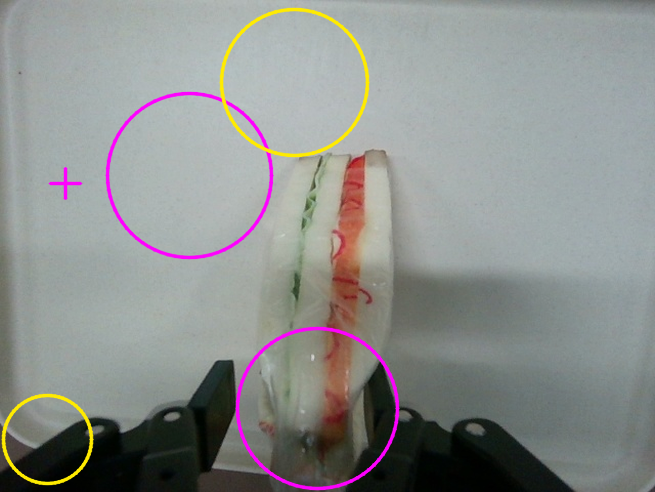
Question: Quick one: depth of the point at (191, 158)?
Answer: 21.6 cm

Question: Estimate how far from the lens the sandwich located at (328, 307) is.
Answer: 13.7 cm

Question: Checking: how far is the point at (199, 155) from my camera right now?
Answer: 21.5 cm

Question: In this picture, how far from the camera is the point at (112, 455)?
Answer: 10.3 cm

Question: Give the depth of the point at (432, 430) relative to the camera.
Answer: 11.4 cm

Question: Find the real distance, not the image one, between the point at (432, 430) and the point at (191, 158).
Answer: 17.8 cm

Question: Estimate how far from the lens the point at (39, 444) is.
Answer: 23.6 cm

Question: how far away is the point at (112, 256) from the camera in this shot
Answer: 22.6 cm

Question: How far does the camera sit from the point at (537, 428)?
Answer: 22.3 cm

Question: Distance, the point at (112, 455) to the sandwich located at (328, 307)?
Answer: 7.4 cm

